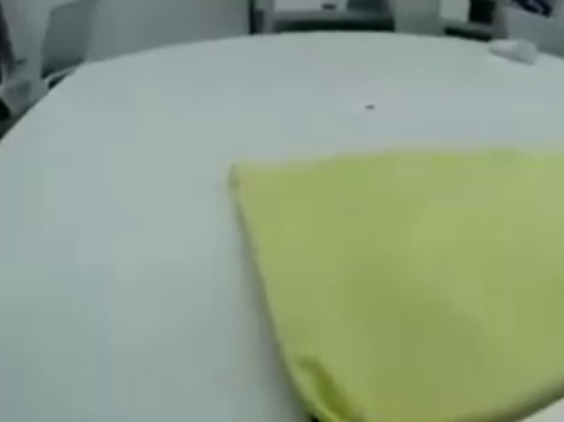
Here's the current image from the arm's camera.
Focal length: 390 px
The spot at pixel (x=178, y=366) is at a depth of 157mm.
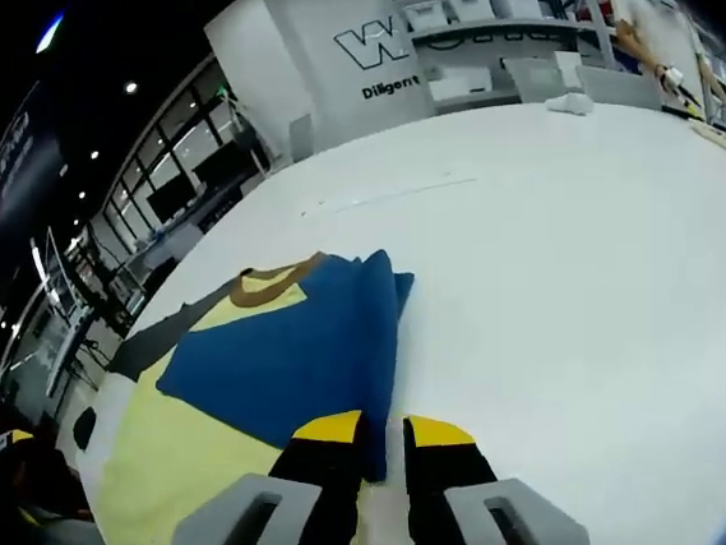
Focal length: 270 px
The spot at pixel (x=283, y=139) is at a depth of 2211mm.
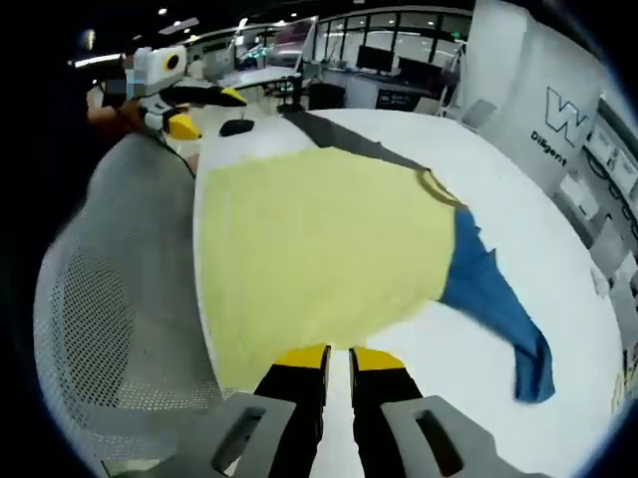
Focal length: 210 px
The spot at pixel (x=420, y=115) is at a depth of 748mm.
